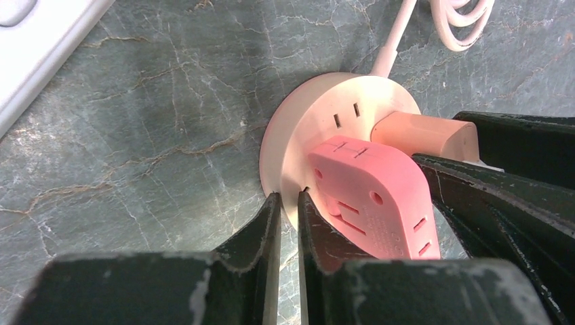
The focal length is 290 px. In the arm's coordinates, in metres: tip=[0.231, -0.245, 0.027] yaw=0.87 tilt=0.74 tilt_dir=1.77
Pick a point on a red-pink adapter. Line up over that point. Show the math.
Red-pink adapter: at (373, 196)
Going straight down, the gripper lands at: (267, 184)
Offset right in the image ≈ 0.011 m
Offset up in the image ≈ 0.017 m (as if seen from straight overhead; perspective puts the point's pixel below the landing spot)
Image right, in the arm's axes = (cos(yaw), sin(yaw)) = (cos(0.87), sin(0.87)) = (0.645, 0.764)
Image up, in the arm's axes = (-sin(yaw), cos(yaw)) = (-0.764, 0.645)
Move = offset right × image right + offset up × image up = 0.011 × (0.645, 0.764) + 0.017 × (-0.764, 0.645) = (-0.006, 0.019) m
New position = tip + move = (0.231, -0.245) + (-0.006, 0.019) = (0.225, -0.226) m
Distance to move = √((-0.006)² + 0.019²) = 0.01992 m
Lined up before moving (within 0.02 m)? 0.01992 < 0.02, so yes
